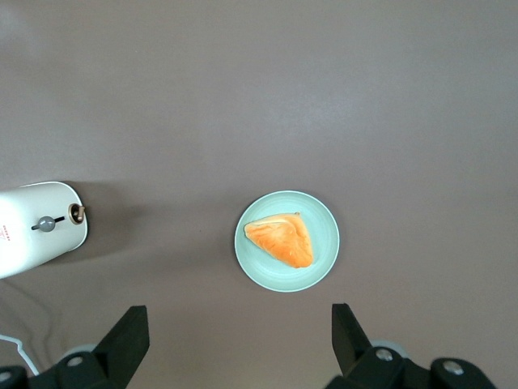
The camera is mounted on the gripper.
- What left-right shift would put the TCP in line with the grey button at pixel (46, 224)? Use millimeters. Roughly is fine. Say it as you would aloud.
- left: three hundred seventeen millimetres
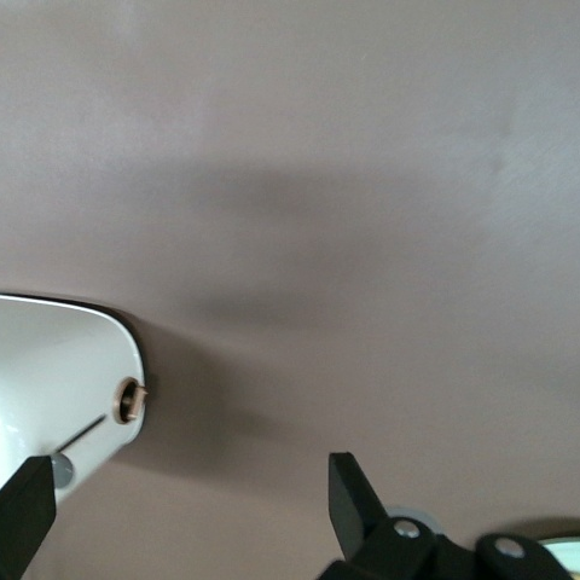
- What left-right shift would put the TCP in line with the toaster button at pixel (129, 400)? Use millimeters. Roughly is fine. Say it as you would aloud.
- left: seventy-two millimetres
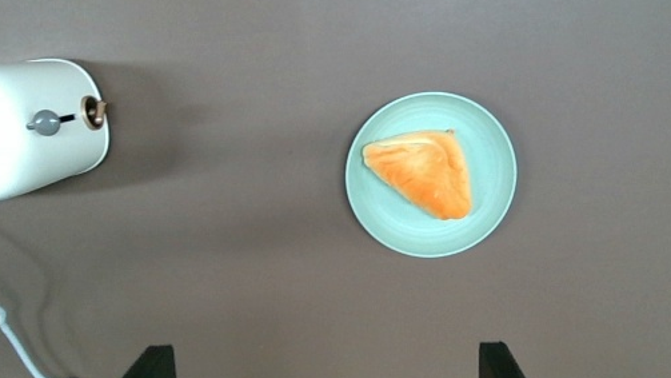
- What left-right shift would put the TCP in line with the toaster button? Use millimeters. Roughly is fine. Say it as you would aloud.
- left: two hundred ninety millimetres
